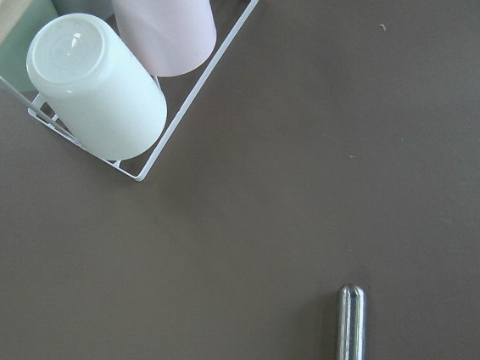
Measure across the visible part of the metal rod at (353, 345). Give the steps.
True size ~ 2.2 cm
Opposite edges: (336, 345), (363, 346)
Apparent size = sqrt((363 - 336)**2 + (346 - 345)**2) = 27 px
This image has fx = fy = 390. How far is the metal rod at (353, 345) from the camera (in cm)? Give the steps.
Distance from the camera = focal length * true size / apparent size = 390 * 2.2 / 27 = 31.8 cm
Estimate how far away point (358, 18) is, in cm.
39.7
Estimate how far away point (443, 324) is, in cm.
34.9
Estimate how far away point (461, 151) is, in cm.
37.2
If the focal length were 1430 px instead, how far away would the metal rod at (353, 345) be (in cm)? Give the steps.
Distance from the camera = focal length * true size / apparent size = 1430 * 2.2 / 27 = 116.5 cm
